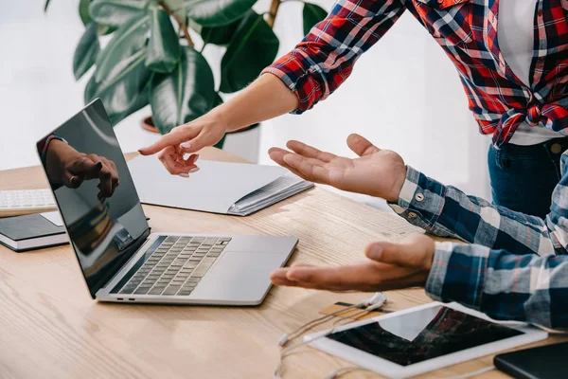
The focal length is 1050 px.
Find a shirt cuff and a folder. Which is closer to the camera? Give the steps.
Shirt cuff: at (458, 274), depth ~ 130.9 cm
Folder: at (215, 187), depth ~ 193.2 cm
Compare the depths: 130.9 < 193.2
Closer to the camera: shirt cuff
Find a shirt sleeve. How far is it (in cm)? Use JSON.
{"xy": [483, 218], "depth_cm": 156.7}
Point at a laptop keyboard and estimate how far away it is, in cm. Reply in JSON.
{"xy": [176, 266], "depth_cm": 156.2}
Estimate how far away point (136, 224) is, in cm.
165.9
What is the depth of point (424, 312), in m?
1.406
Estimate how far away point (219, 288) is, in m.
1.486
